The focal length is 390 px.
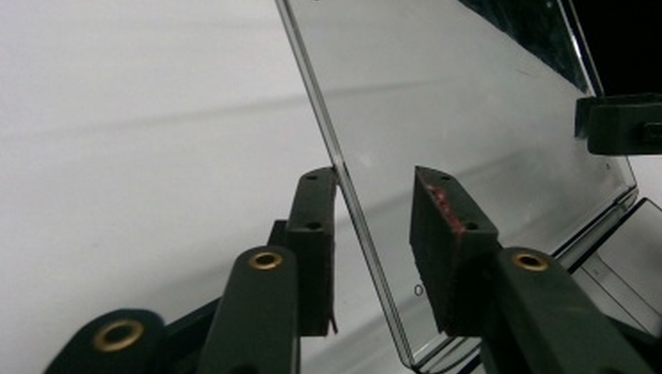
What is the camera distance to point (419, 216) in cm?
10.7

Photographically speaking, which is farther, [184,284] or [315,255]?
[184,284]

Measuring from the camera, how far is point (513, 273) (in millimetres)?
67

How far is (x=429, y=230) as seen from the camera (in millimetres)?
92

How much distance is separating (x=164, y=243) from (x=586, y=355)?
0.627 feet

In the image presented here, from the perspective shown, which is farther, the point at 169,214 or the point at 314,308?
the point at 169,214

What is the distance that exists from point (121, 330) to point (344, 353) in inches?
8.04

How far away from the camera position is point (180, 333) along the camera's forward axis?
0.063m

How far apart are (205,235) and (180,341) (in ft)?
0.554

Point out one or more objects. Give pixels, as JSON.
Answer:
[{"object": "lid", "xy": [458, 98]}]

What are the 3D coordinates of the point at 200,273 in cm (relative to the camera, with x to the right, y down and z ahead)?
(-6.8, 4.5, 20.3)

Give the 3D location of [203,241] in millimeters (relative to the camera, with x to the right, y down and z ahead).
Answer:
(-72, 31, 220)

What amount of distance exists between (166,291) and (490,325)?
0.503ft

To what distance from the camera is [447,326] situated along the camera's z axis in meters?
0.082

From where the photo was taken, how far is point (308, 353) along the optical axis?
22.1 cm

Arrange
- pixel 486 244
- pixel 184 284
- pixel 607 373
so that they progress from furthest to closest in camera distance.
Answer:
1. pixel 184 284
2. pixel 486 244
3. pixel 607 373

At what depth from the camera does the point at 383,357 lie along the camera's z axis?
26.7cm

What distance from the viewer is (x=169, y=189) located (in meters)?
0.227
